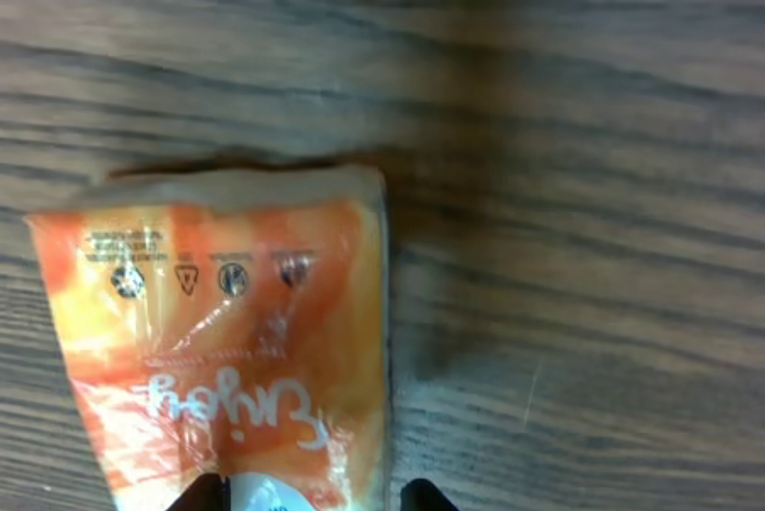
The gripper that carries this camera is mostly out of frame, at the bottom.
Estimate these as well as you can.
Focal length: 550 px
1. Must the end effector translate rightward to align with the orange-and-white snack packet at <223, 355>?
no
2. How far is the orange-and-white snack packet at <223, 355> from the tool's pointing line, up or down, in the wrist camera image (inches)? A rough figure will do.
A correction of 1 inch up.
